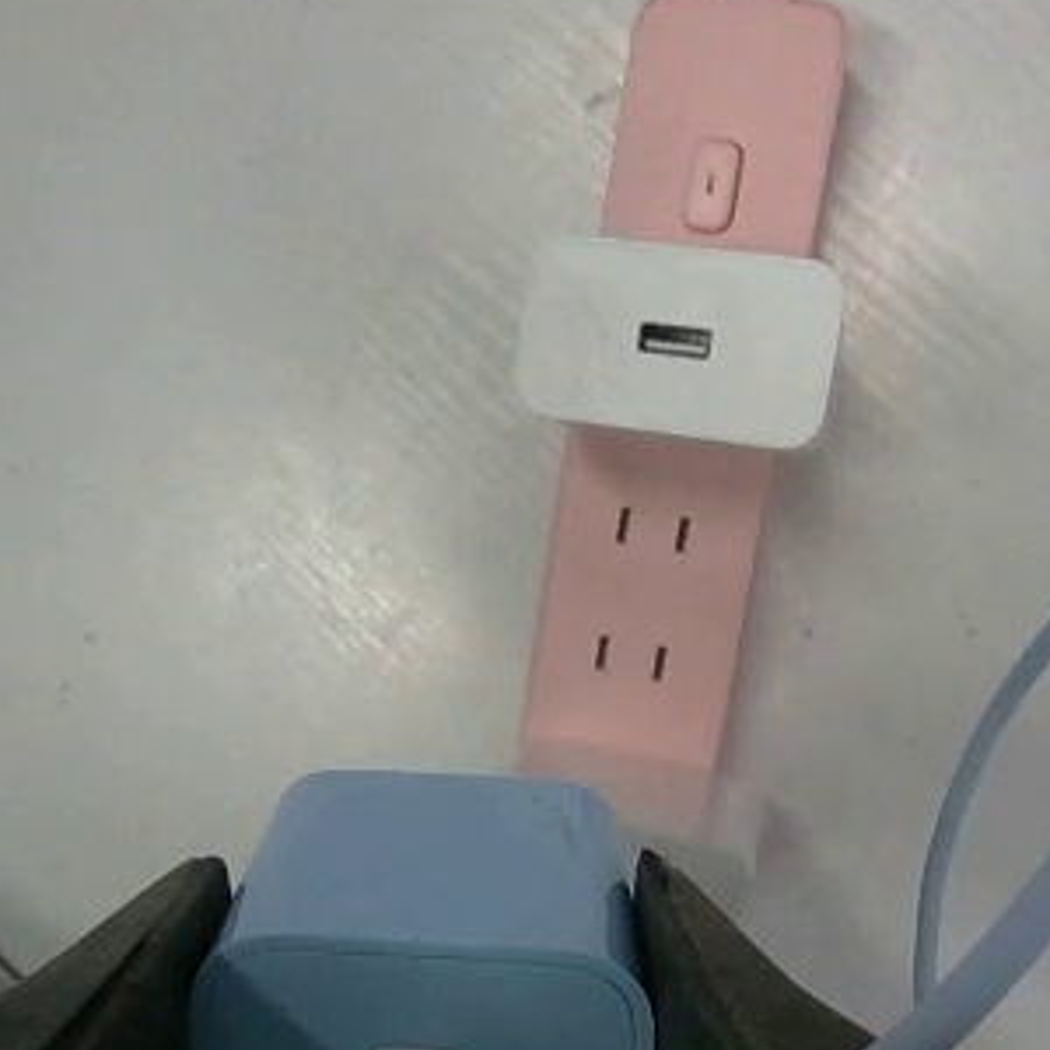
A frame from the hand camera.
Can the hand, opened 7 centimeters, get around the small white charger block at column 645, row 337? Answer yes or no. yes
real length of the small white charger block at column 645, row 337? No need to be exact. 5 centimeters
Checking: how far is the pink socket strip at column 733, row 99 from my camera right now? No need to be exact. 28 centimeters
